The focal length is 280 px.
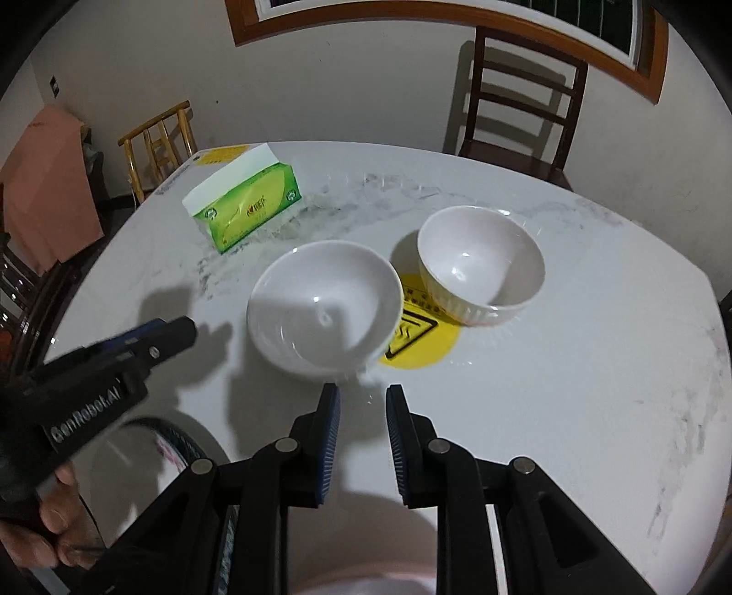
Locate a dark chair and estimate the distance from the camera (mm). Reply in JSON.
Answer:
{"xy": [522, 115], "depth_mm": 652}

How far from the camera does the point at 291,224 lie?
1.097 feet

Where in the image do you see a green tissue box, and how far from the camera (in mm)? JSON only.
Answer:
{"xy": [247, 206], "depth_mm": 299}

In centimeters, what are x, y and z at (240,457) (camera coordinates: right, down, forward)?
(-10.2, 11.8, 20.1)

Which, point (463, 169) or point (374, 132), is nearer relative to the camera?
point (463, 169)

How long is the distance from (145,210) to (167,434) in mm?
497

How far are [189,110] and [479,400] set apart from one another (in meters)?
1.55

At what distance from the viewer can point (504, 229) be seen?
0.773 ft

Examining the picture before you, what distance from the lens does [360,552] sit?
0.16 meters

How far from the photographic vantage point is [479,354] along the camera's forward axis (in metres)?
0.23

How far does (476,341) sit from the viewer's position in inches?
9.36

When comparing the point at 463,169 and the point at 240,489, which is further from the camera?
the point at 463,169

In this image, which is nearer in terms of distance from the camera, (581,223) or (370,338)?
(370,338)

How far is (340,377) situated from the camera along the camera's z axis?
0.576ft

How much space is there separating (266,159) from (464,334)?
0.31 metres

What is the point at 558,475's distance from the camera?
167mm

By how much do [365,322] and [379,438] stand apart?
10.1 centimetres

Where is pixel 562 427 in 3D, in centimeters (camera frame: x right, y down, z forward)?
(17.7, 9.8, 18.7)

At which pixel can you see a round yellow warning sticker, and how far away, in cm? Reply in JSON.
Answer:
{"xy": [421, 339], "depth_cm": 24.3}

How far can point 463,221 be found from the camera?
24.5 cm
